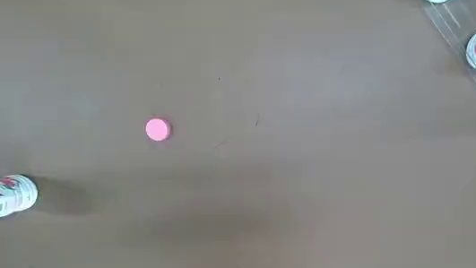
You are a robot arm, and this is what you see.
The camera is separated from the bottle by 588 millimeters.
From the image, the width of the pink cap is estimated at 45 millimeters.
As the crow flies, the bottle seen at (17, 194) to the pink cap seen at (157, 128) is 260 millimeters.
